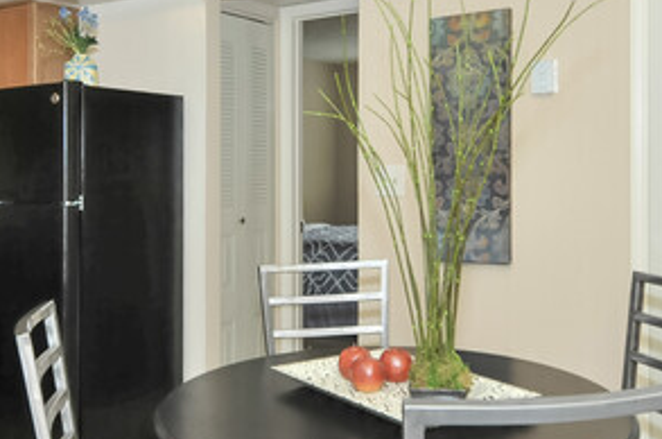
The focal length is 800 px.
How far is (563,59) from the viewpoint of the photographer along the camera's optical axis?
2920 millimetres

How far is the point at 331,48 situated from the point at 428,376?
333 centimetres

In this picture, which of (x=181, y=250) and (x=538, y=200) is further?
(x=181, y=250)

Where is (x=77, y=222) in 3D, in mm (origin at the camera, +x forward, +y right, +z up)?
(3235, -1048, -13)

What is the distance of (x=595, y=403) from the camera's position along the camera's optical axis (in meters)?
1.07

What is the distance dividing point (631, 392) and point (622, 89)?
6.42 feet

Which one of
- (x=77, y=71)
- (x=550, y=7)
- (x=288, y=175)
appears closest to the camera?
(x=550, y=7)

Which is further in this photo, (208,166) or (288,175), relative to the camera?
(288,175)

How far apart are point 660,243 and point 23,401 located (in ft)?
8.39

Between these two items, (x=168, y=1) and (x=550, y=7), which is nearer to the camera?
(x=550, y=7)

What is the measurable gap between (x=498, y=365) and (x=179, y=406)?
85cm

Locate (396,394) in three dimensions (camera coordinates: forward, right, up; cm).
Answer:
(176, 14, -38)

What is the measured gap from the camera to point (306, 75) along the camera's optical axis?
15.2 feet

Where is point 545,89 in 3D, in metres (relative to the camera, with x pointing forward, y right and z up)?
(2.96, 0.78, 0.48)

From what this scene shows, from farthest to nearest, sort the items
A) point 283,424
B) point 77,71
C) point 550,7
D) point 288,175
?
point 288,175 > point 77,71 > point 550,7 > point 283,424

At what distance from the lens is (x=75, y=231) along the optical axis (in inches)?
127

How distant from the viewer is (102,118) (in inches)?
131

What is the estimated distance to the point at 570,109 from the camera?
292 centimetres

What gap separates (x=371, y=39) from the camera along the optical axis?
3.38 m

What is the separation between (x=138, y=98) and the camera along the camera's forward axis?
3.57 meters

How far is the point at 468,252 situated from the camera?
314cm

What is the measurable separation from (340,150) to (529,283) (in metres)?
1.96

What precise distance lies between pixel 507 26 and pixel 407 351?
148cm
